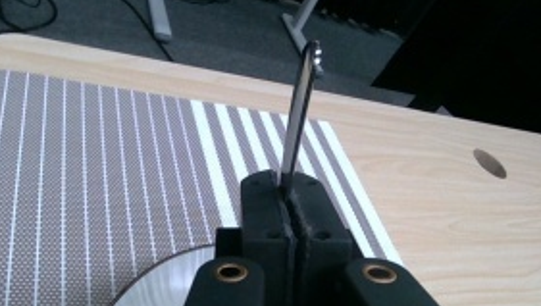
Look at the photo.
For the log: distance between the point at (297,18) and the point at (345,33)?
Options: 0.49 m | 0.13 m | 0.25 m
0.49 m
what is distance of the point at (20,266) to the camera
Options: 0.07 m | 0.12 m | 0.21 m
0.21 m
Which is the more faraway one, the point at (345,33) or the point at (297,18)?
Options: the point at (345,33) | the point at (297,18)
the point at (345,33)
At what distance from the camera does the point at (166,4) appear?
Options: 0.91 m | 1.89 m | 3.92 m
1.89 m
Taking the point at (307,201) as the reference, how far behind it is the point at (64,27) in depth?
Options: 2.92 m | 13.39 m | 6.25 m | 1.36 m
1.36 m
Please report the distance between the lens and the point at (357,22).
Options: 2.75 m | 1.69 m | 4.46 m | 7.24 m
2.75 m
